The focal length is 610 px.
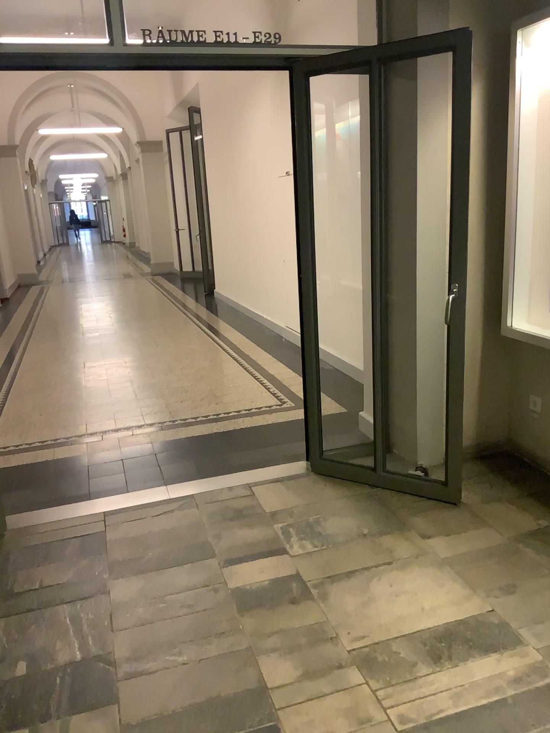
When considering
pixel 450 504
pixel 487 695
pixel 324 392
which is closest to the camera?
pixel 487 695

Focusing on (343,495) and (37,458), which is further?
(37,458)

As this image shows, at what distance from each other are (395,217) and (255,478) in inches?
62.2

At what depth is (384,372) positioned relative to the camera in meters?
3.32

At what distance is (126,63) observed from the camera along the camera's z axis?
281 centimetres

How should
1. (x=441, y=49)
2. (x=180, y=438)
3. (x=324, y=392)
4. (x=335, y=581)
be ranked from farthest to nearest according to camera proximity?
(x=180, y=438)
(x=324, y=392)
(x=441, y=49)
(x=335, y=581)

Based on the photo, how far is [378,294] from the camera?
9.88 feet

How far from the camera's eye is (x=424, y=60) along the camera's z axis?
2.87 m

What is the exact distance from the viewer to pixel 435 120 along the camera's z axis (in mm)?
2916

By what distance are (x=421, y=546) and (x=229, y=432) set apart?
5.78 ft

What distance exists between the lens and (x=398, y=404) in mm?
3367

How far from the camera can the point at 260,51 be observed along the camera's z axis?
292 cm

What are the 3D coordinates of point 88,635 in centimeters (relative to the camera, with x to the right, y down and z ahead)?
(-67, 100, 219)

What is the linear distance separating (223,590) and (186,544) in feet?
1.30

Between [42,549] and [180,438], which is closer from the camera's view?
[42,549]

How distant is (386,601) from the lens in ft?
7.52

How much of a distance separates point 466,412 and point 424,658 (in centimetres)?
125

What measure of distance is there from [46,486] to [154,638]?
1535 mm

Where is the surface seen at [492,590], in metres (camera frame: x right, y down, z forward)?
(0.83, 0.88, 2.32)

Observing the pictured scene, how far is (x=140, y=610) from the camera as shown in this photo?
2309 mm

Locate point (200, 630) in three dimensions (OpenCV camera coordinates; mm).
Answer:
(-263, 975, 2189)

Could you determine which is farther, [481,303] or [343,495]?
[481,303]

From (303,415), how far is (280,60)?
5.86 ft
